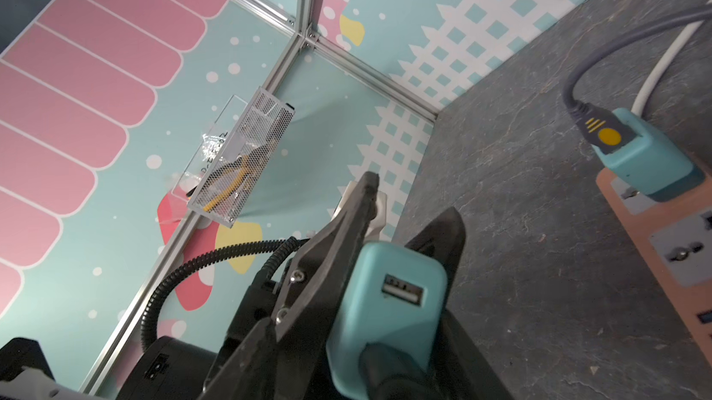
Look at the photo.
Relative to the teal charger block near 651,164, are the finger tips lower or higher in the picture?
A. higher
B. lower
B
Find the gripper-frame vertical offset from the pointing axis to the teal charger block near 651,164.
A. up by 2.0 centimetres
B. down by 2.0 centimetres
A
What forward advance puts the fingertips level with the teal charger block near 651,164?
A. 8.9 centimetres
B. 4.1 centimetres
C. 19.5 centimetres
A
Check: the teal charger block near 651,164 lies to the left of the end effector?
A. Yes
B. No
B
